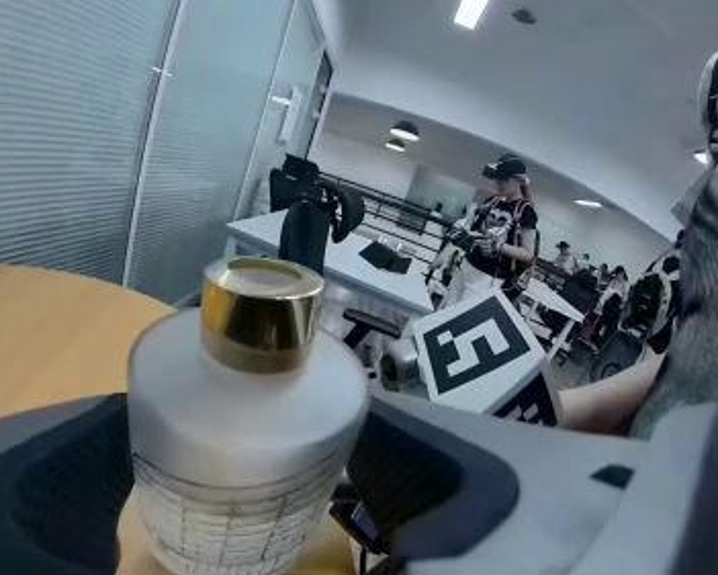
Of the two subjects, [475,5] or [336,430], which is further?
[475,5]

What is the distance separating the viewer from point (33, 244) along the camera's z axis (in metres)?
0.544

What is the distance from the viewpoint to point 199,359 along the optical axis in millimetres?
62

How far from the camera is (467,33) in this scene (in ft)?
10.454

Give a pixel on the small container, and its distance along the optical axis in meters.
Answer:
[248, 440], 0.057 meters

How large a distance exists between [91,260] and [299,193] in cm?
162.4

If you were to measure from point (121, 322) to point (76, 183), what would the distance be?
55.0 cm

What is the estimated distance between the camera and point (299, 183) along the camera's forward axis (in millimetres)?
2174

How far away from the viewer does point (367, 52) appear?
330.9cm

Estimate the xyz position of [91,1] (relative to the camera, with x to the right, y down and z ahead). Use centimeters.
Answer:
(-61.3, -74.9, 38.4)

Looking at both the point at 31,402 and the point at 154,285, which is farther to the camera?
the point at 154,285

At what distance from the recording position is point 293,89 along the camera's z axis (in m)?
2.187

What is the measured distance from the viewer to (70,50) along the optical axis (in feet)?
1.337

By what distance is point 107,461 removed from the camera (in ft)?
0.181

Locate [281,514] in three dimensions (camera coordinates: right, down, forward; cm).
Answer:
(-1.5, 5.8, 6.9)

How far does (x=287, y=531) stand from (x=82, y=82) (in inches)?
40.21

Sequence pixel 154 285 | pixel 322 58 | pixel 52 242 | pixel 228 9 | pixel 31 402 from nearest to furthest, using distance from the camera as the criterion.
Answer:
pixel 31 402 → pixel 52 242 → pixel 228 9 → pixel 154 285 → pixel 322 58

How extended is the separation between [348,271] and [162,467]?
1.344m
